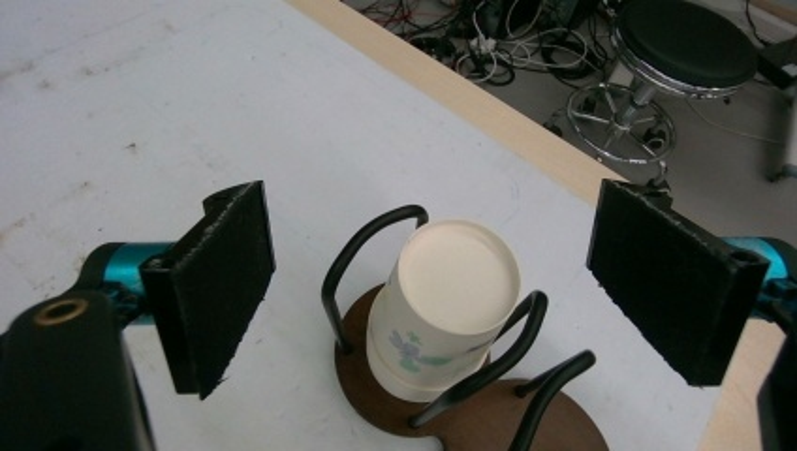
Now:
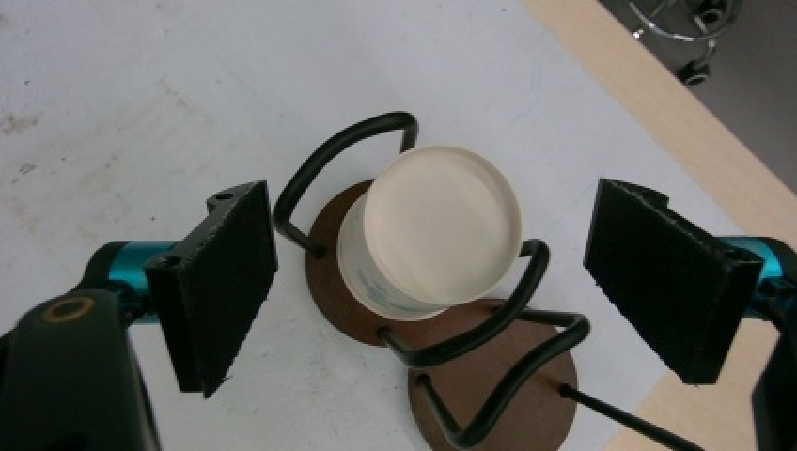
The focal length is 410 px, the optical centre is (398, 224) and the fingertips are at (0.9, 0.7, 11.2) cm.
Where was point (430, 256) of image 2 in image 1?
[452, 301]
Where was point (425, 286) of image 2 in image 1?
[451, 325]
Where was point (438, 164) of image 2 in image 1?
[449, 234]
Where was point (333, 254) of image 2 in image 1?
[362, 347]
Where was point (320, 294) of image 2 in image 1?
[351, 388]
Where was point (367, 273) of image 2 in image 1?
[402, 327]
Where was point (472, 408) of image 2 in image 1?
out of view
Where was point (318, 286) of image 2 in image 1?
[349, 381]
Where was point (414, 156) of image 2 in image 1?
[430, 229]
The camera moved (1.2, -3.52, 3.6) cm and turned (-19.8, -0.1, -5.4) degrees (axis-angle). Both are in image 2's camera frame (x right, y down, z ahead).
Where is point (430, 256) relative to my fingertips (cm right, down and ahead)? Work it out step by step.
Same point in image 1: (452, 301)
Lens distortion: small
With the camera's turn undone = (452, 301) rotated by (19.8, 0.1, 5.4) degrees = (452, 163)
Disparity in y = 163 − 256 = -93 px
Pixels from centre = 163 − 224 = -61 px
Depth = (focal length × move down − pixels from centre × move ahead) / disparity = (410 × (-3.52) − (-61) × 3.6) / (-93) = (-1443.2 − (-219.6)) / (-93) = -1223.6 / (-93) = 13.2 cm
Right of the camera = (x − centre x) × depth / focal length = (430 − 398) × 13.2 / 410 = 1.0 cm
Down from the camera = (y − centre y) × depth / focal length = (256 − 224) × 13.2 / 410 = 1.0 cm
From the fingertips = (right, down, depth) − fingertips = (1.0, 1.0, 13.2) − (0.9, 0.7, 11.2) = (0.1, 0.3, 2.0) cm
Between the fingers? no
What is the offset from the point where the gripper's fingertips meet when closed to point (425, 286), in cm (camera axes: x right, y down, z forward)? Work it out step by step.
Same point in image 1: (451, 325)
Lens distortion: small
With the camera's turn undone = (451, 325) rotated by (19.8, 0.1, 5.4) degrees = (447, 186)
Disparity in y = 186 − 286 = -100 px
Pixels from centre = 186 − 224 = -38 px
Depth = (focal length × move down − pixels from centre × move ahead) / disparity = (410 × (-3.52) − (-38) × 3.6) / (-100) = (-1443.2 − (-136.8)) / (-100) = -1306.4 / (-100) = 13.1 cm
Right of the camera = (x − centre x) × depth / focal length = (425 − 398) × 13.1 / 410 = 0.9 cm
Down from the camera = (y − centre y) × depth / focal length = (286 − 224) × 13.1 / 410 = 2.0 cm
From the fingertips = (right, down, depth) − fingertips = (0.9, 2.0, 13.1) − (0.9, 0.7, 11.2) = (0.0, 1.3, 1.9) cm
Between the fingers? maybe
